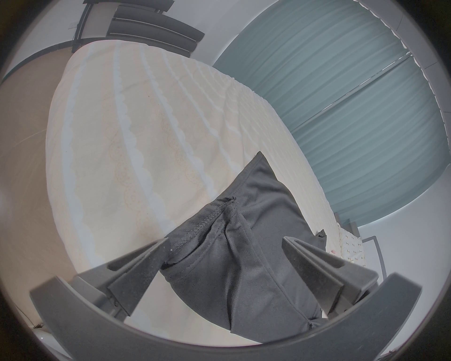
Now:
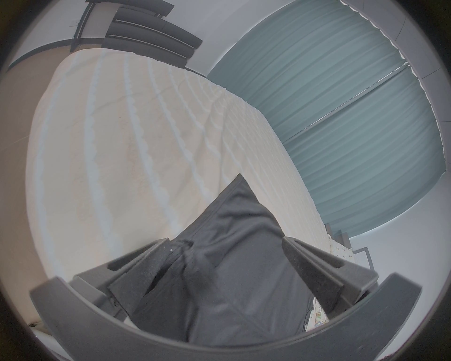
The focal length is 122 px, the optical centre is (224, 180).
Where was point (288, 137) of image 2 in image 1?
[295, 126]
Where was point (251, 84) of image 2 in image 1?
[256, 74]
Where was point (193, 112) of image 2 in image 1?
[211, 97]
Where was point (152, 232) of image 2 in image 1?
[191, 195]
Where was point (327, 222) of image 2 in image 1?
[335, 211]
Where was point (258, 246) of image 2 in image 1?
[281, 219]
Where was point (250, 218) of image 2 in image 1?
[271, 191]
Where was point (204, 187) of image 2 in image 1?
[231, 160]
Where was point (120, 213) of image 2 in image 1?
[160, 176]
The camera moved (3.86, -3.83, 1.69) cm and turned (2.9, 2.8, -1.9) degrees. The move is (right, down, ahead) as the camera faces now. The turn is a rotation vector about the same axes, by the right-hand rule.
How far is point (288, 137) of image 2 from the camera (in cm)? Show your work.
Match in image 1: (295, 126)
Lens distortion: too large to triangulate
Depth ≈ 136.8 cm
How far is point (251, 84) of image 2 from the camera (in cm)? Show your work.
Match in image 1: (256, 74)
Lens distortion: too large to triangulate
Depth ≈ 142.4 cm
